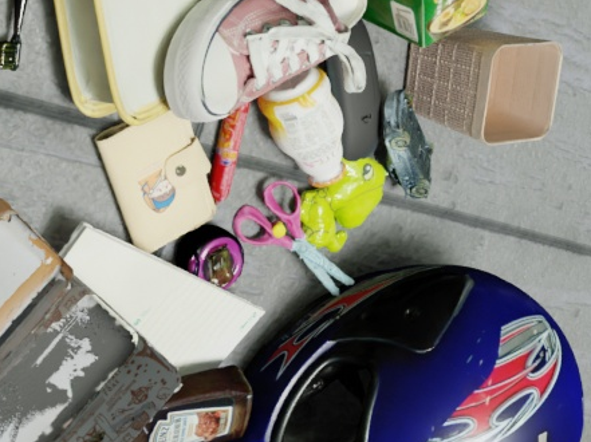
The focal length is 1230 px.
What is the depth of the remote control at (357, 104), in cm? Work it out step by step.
Opposite edges: (352, 27), (378, 156)
Real size across the view ≈ 11.6 cm
Size in the image = √((378 - 352)² + (156 - 27)²) = 132 px
Depth = focal length · real size / size in the image = 1230 · 11.6 / 132 = 108.1 cm
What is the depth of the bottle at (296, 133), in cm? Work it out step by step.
Opposite edges: (289, 80), (333, 182)
Real size across the view ≈ 9.6 cm
Size in the image = √((333 - 289)² + (182 - 80)²) = 111 px
Depth = focal length · real size / size in the image = 1230 · 9.6 / 111 = 106.4 cm
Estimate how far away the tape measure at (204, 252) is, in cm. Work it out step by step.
Opposite edges: (176, 242), (241, 274)
Real size across the view ≈ 6.2 cm
Size in the image = √((241 - 176)² + (274 - 242)²) = 72 px
Depth = focal length · real size / size in the image = 1230 · 6.2 / 72 = 105.9 cm
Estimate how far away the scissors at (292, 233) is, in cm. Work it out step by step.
Opposite edges: (233, 215), (354, 283)
Real size across the view ≈ 12.4 cm
Size in the image = √((354 - 233)² + (283 - 215)²) = 139 px
Depth = focal length · real size / size in the image = 1230 · 12.4 / 139 = 109.7 cm
